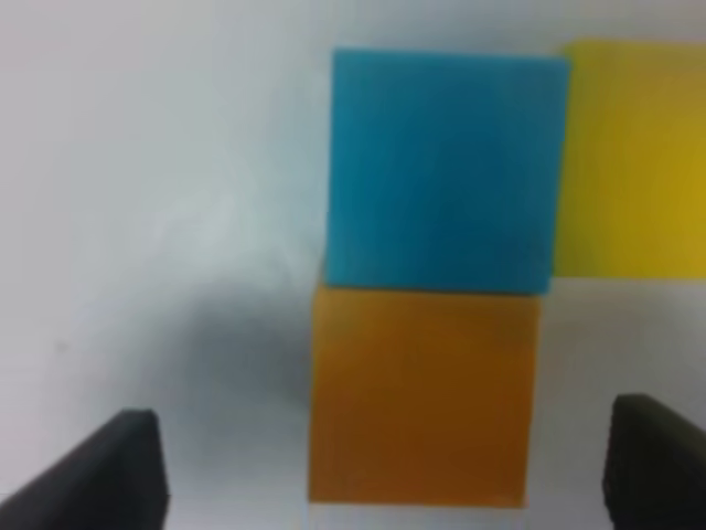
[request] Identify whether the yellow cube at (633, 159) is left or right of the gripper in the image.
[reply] right
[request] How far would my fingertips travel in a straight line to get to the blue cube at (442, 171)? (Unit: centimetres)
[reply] 4.8 centimetres
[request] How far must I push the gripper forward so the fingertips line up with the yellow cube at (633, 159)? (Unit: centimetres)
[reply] 2.1 centimetres
